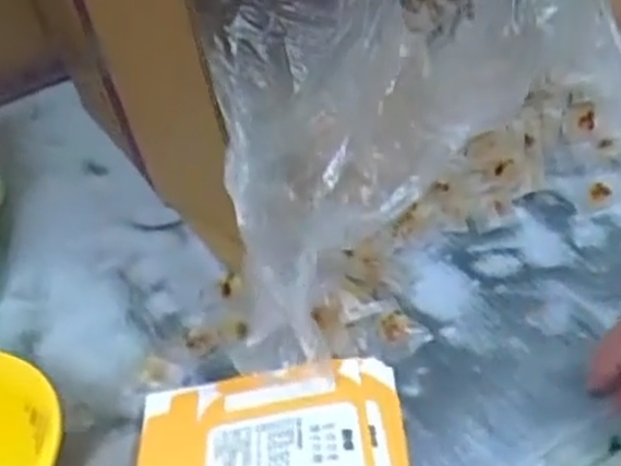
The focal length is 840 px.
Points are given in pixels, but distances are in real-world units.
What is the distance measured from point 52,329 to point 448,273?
0.294 meters

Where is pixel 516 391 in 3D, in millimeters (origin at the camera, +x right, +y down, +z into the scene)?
(128, 98, 512)

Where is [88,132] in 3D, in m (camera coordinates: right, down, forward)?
(-0.211, -0.097, 0.842)

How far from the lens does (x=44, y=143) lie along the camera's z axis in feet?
2.820

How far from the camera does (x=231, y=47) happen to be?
573 mm

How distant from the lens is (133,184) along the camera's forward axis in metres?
0.783

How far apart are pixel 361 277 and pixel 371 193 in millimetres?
62

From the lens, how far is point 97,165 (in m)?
0.825

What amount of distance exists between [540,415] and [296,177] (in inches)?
8.69

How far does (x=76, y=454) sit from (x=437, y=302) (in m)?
0.254

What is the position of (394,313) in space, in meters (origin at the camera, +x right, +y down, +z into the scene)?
(0.057, 0.055, 0.566)

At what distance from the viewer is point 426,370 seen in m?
0.539

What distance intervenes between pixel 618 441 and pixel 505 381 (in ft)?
0.259

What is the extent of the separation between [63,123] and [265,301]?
425 millimetres

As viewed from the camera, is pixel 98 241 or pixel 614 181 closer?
pixel 614 181

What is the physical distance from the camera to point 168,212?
736mm

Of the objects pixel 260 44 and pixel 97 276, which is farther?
pixel 97 276

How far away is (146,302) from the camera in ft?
2.110

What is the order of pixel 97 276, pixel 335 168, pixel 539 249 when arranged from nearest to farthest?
1. pixel 335 168
2. pixel 539 249
3. pixel 97 276

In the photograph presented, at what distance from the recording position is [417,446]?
0.493 m

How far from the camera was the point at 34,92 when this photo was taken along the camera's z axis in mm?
943

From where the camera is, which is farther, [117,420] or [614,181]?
[614,181]

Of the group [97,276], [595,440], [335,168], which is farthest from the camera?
[97,276]
